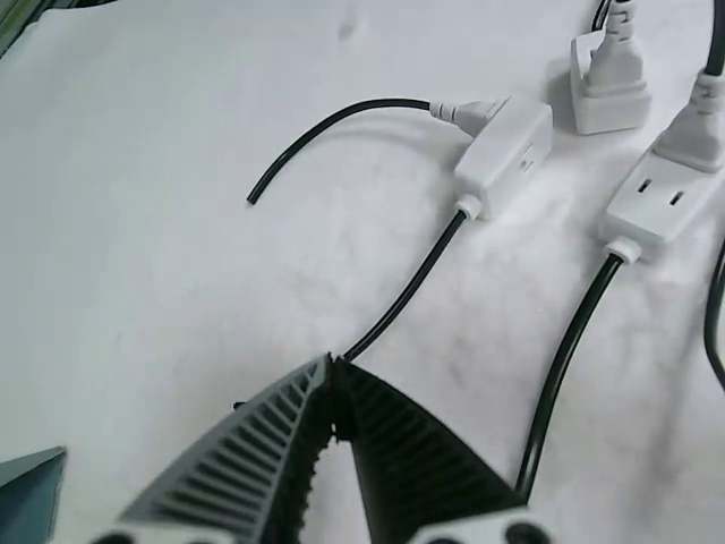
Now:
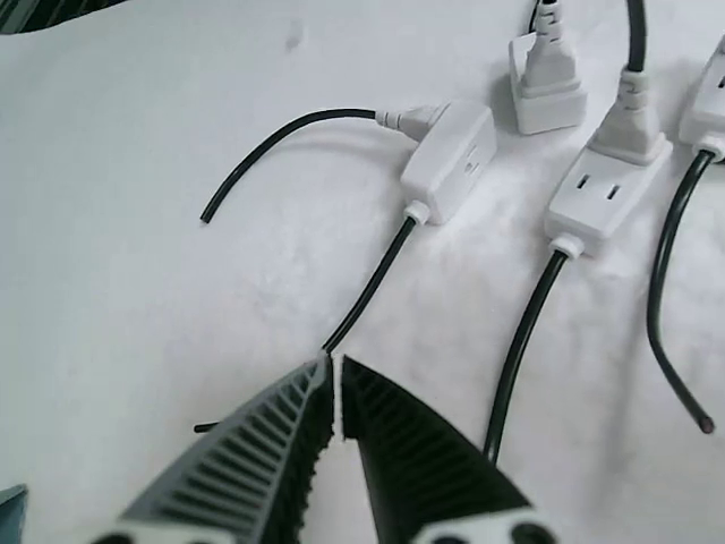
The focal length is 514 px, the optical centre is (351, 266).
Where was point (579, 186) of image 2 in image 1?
[640, 190]
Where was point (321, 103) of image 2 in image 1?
[373, 92]
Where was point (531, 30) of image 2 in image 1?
[595, 28]
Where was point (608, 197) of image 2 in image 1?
[671, 203]
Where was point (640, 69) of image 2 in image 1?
[718, 73]
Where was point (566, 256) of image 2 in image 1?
[622, 261]
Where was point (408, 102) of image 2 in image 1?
[462, 95]
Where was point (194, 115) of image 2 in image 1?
[244, 97]
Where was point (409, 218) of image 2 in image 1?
[460, 211]
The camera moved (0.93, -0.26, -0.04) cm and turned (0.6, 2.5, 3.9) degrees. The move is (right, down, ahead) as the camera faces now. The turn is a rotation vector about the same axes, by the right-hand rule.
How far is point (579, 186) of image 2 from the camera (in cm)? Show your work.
Same point in image 1: (640, 190)
Lens distortion: small
Corrected for the turn = (640, 190) rotated by (-0.6, -2.5, -3.9) degrees = (605, 179)
Disparity in x = 605 - 579 = 26 px
Pixels from centre = 605 - 351 = 254 px
Depth = (focal length · move right - pixels from centre · move ahead) / disparity = (514 · 0.93 - 254 · (-0.04)) / 26 = (478.02 - (-10.16)) / 26 = 488.18 / 26 = 18.8 cm
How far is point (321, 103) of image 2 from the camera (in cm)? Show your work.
Same point in image 1: (373, 92)
Lens distortion: small
Corrected for the turn = (373, 92) rotated by (-0.6, -2.5, -3.9) degrees = (339, 98)
Disparity in x = 339 - 321 = 18 px
Pixels from centre = 339 - 351 = -12 px
Depth = (focal length · move right - pixels from centre · move ahead) / disparity = (514 · 0.93 - (-12) · (-0.04)) / 18 = (478.02 - 0.48) / 18 = 477.54 / 18 = 26.5 cm
